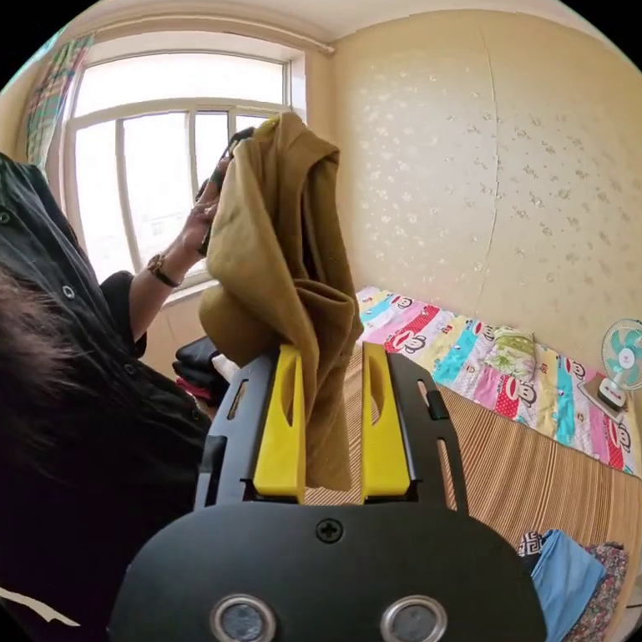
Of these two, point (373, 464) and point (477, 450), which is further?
point (477, 450)

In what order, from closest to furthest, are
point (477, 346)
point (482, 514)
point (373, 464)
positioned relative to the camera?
point (373, 464) → point (482, 514) → point (477, 346)

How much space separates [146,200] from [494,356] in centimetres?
228.3

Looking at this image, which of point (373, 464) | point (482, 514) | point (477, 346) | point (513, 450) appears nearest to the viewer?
point (373, 464)

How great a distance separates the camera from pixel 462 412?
78.7 centimetres

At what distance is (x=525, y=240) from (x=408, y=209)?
80.0 centimetres

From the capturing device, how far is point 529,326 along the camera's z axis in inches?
44.52

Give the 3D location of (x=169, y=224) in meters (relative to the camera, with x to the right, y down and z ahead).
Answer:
(-0.998, -0.659, 1.312)

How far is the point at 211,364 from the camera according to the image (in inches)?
30.26

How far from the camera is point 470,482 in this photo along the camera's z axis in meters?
0.519

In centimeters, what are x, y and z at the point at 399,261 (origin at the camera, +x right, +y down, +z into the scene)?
(58.7, -45.7, 169.5)

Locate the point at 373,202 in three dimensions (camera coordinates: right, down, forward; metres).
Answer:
(0.393, -0.914, 1.663)

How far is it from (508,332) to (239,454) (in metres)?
1.606

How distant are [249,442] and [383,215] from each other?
1.853 meters

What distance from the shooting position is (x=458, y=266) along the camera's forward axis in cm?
138.9

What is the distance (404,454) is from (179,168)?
1.831 m

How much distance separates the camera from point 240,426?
0.072m

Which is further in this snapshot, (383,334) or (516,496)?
(383,334)

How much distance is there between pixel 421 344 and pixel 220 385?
1.025 metres

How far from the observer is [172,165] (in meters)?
1.179

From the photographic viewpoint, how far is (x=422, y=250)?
1.535 metres

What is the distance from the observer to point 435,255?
1480 mm
